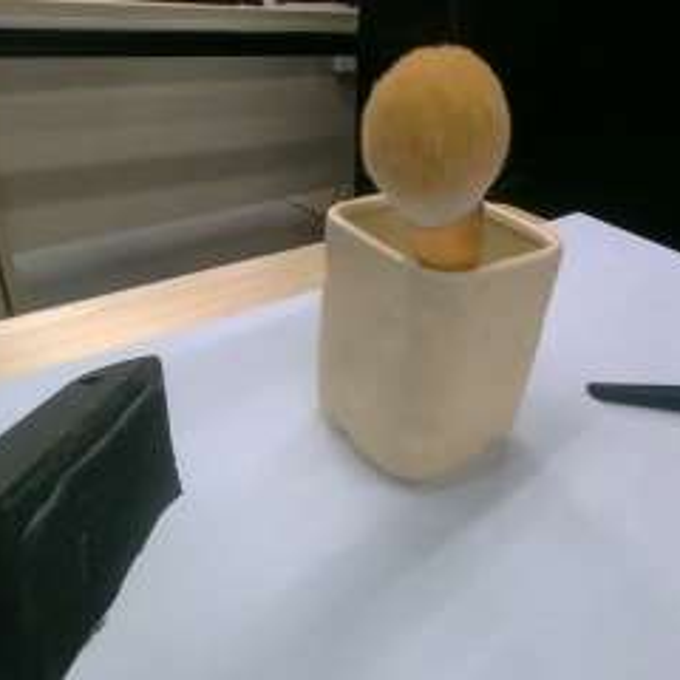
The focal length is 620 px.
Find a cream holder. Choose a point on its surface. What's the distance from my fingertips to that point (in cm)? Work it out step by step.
Where the fingertips would meet: pixel (441, 381), depth: about 11.4 cm
Cream holder: pixel (432, 332), depth: about 23.1 cm
Forward = object depth - fingertip depth = 23.1 - 11.4 = 11.7 cm
Right of the fingertips: about 0.7 cm
Down from the fingertips: about -1.0 cm
Straight-line distance = sqrt(forward^2 + right^2 + down^2) = sqrt(11.7^2 + 0.7^2 + (-1.0)^2) = 11.8 cm
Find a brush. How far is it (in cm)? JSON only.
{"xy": [434, 111], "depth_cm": 16.7}
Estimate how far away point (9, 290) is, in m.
1.341
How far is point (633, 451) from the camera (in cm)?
31.8
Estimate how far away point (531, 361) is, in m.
0.282
